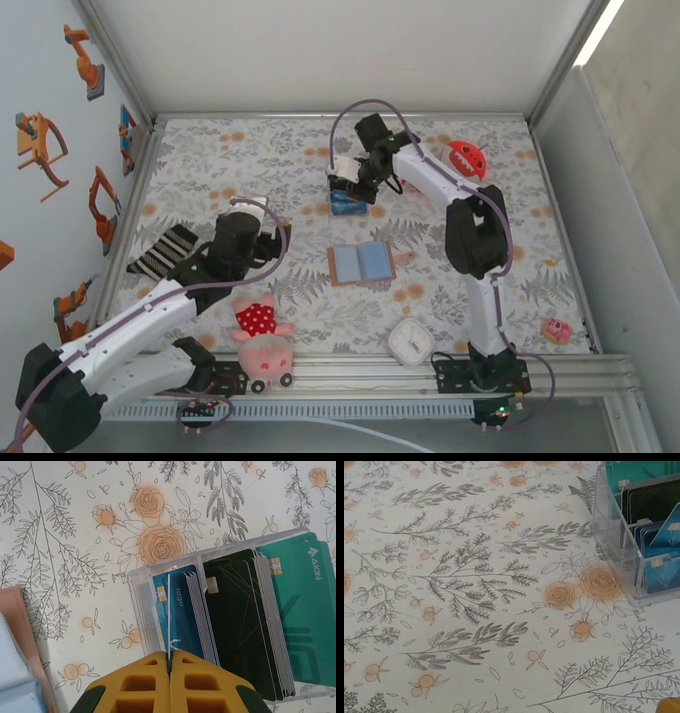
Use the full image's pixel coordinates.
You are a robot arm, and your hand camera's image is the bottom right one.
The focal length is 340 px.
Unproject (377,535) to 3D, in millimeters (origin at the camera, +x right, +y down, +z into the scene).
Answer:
(-145, -55, 357)

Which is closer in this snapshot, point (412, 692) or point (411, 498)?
point (412, 692)

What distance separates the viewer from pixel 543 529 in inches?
14.26

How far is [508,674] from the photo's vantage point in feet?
0.909

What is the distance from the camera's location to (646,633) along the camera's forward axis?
29.9 cm

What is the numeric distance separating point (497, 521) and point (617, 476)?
0.126 meters

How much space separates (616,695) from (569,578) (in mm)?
111

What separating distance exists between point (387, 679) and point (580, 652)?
16.2 cm

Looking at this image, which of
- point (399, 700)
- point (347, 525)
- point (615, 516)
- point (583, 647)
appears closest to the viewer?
point (399, 700)

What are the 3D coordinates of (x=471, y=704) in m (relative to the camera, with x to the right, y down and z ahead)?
(-0.032, 0.092, 0.263)

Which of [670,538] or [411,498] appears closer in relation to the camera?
[670,538]

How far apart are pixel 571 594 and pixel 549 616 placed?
3.1 centimetres

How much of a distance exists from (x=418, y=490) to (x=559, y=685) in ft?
0.889

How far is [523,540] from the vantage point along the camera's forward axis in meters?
0.355

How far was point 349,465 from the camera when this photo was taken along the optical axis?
42.3 cm

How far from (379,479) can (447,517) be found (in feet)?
0.372

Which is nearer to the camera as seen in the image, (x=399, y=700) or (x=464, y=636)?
(x=399, y=700)

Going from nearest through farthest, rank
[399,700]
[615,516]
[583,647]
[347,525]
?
[399,700], [583,647], [615,516], [347,525]

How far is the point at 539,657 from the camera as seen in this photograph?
0.286 meters

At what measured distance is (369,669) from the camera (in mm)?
276

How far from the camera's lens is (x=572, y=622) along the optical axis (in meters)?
0.304

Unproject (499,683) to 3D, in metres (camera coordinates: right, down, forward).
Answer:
(-0.011, 0.077, 0.273)

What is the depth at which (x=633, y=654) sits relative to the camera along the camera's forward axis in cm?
28.9
